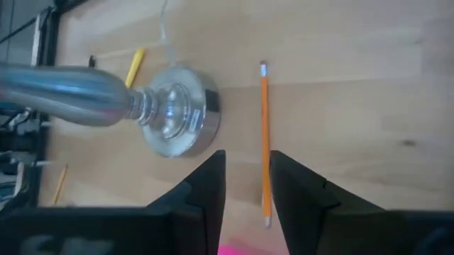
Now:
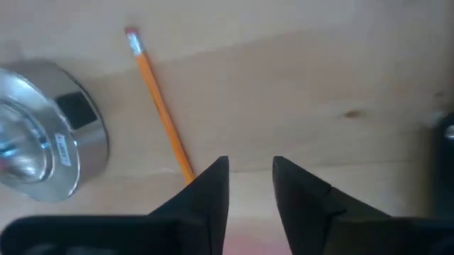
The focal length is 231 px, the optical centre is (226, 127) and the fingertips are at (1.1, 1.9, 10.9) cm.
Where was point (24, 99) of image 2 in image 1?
[188, 86]
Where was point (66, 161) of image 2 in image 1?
[192, 128]
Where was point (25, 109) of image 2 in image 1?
[187, 91]
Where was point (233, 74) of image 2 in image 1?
[323, 99]
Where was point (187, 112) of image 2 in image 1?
[281, 119]
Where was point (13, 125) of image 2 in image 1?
[179, 98]
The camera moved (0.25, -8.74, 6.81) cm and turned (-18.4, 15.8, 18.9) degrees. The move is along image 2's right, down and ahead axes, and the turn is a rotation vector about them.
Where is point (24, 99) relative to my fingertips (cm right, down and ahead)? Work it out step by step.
In image 1: (188, 86)
Lens distortion: small
Corrected for the turn = (188, 86) rotated by (18.4, -15.8, -18.9) degrees = (81, 25)
Parallax in y = 25 − 99 = -74 px
Pixels from centre = 25 − 127 = -102 px
Depth = (focal length × move down − pixels from centre × move ahead) ÷ parallax = (231 × (-8.74) − (-102) × 6.81) ÷ (-74) = (-2018.94 − (-694.62)) ÷ (-74) = -1324.32 ÷ (-74) = 17.9 cm
Right of the camera ≈ -15.9 cm
Down from the camera ≈ -2.2 cm
Offset = (right, down, depth) − fingertips = (-15.9, -2.2, 17.9) − (1.1, 1.9, 10.9) = (-17.0, -4.1, 7.0) cm
Is that point where the fingertips would close? no
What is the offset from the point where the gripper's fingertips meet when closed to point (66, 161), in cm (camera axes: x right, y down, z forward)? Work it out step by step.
In image 1: (192, 128)
Lens distortion: small
Corrected for the turn = (192, 128) rotated by (18.4, -15.8, -18.9) degrees = (109, 73)
Parallax in y = 73 − 161 = -88 px
Pixels from centre = 73 − 127 = -54 px
Depth = (focal length × move down − pixels from centre × move ahead) ÷ parallax = (231 × (-8.74) − (-54) × 6.81) ÷ (-88) = (-2018.94 − (-367.74)) ÷ (-88) = -1651.2 ÷ (-88) = 18.8 cm
Right of the camera ≈ -13.2 cm
Down from the camera ≈ 2.8 cm
Offset = (right, down, depth) − fingertips = (-13.2, 2.8, 18.8) − (1.1, 1.9, 10.9) = (-14.3, 0.9, 7.9) cm
Is that point where the fingertips would close? no
